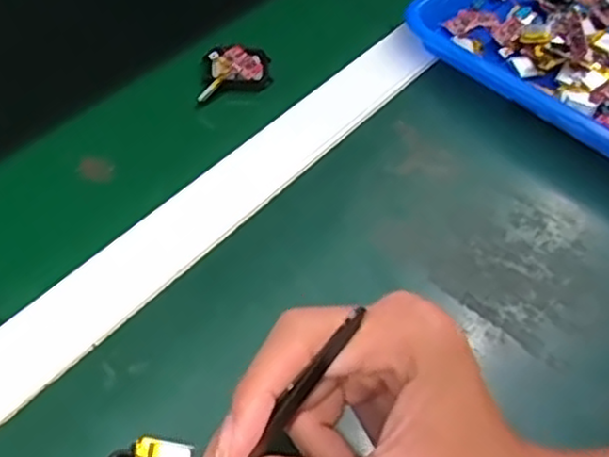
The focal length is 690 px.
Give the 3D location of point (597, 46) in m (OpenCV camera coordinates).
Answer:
(0.216, -0.138, 0.545)

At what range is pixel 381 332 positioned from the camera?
24.6cm

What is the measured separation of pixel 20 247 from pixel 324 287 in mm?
171

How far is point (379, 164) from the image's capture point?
17.76 inches

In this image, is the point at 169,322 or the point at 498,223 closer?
the point at 169,322

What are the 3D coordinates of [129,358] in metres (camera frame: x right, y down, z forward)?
(-0.088, 0.064, 0.344)

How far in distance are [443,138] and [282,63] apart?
189 millimetres

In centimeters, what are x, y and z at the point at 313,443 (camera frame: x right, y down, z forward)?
(0.2, 7.8, 27.1)

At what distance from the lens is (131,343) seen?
0.348 meters

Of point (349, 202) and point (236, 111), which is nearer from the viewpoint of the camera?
point (349, 202)

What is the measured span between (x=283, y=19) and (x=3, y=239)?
1.220 feet

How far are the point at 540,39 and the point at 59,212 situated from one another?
1.175 ft

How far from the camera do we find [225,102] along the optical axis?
478 mm

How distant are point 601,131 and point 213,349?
0.923ft

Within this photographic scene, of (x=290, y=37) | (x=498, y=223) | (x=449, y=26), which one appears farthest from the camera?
(x=290, y=37)

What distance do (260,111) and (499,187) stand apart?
0.162 meters

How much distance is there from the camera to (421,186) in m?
0.444

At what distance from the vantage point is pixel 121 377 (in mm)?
338

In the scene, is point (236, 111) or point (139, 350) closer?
point (139, 350)

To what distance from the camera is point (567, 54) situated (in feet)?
1.648

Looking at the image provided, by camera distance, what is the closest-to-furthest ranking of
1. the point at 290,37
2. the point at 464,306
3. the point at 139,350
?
the point at 139,350
the point at 464,306
the point at 290,37

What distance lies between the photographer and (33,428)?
31.7cm

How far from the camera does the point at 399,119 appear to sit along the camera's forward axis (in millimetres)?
472
